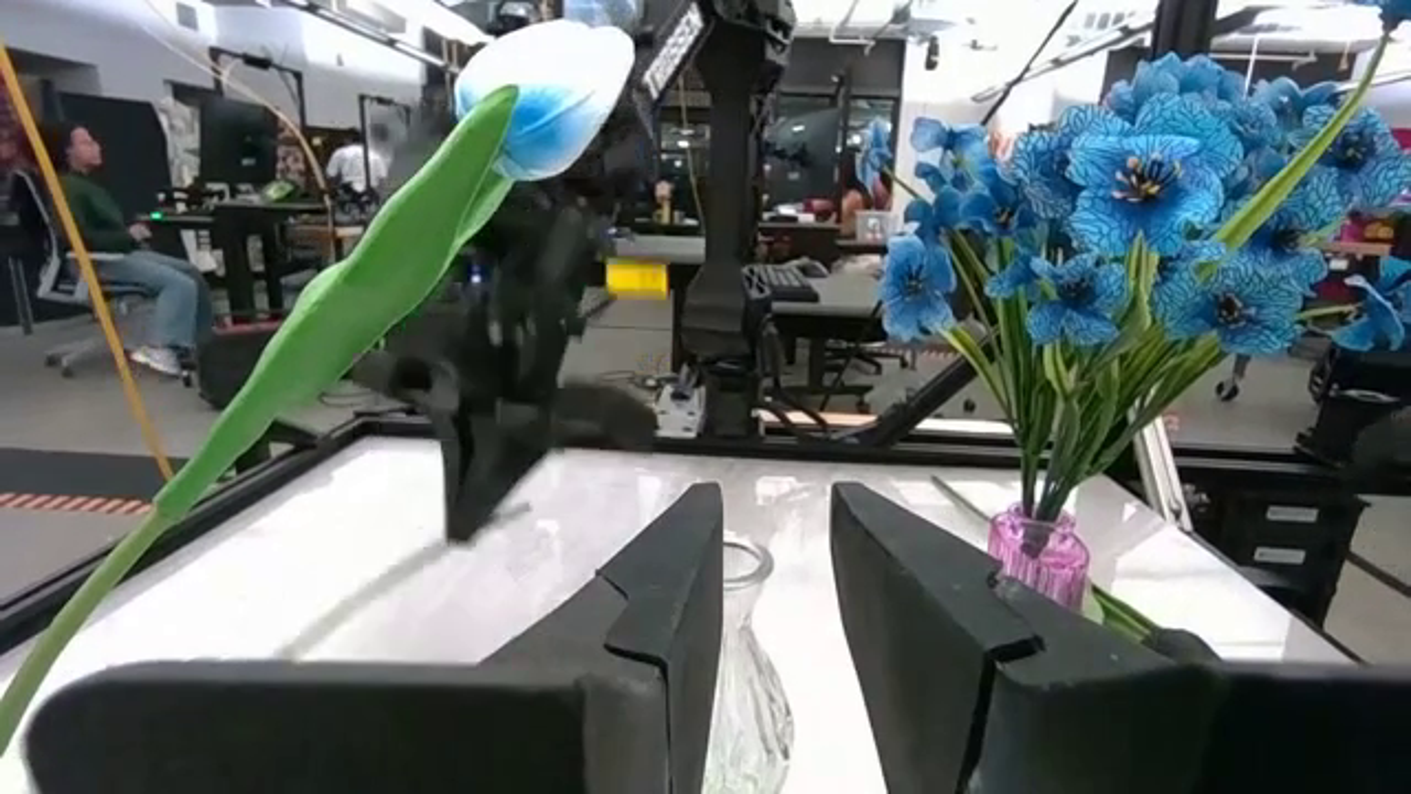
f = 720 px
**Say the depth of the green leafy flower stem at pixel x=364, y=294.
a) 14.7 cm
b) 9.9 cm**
a

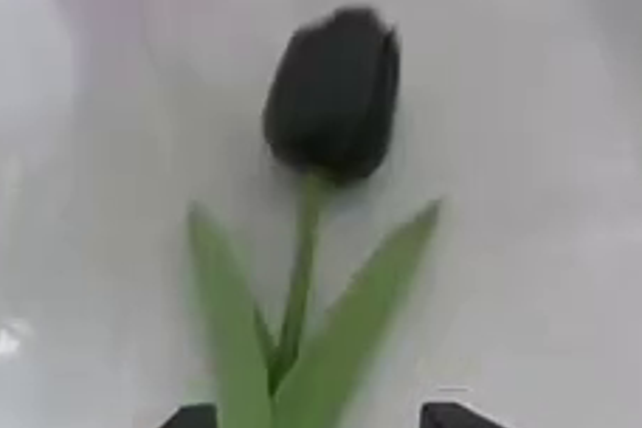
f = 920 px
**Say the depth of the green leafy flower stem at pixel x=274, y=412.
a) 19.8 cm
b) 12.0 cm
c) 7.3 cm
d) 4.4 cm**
a

